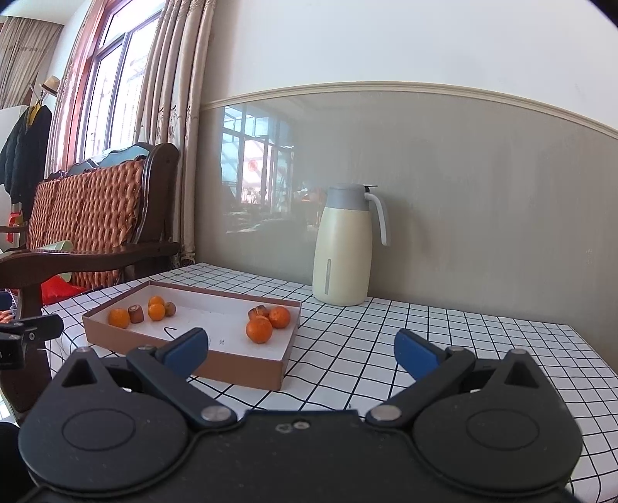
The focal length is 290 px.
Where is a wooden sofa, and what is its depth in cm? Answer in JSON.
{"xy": [88, 217], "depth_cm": 92.2}
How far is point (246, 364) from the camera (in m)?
0.325
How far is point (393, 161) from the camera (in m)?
0.668
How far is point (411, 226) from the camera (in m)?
0.677
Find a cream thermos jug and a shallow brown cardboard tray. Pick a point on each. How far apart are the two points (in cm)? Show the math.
Cream thermos jug: at (344, 247), depth ≈ 61.3 cm
Shallow brown cardboard tray: at (239, 371), depth ≈ 32.9 cm
Offset in the image plane ≈ 23.5 cm
Depth offset = 61.3 - 32.9 = 28.4 cm
Straight-line distance = √(offset in the image plane² + depth offset²) = √(23.5² + 28.4²) = 36.9 cm
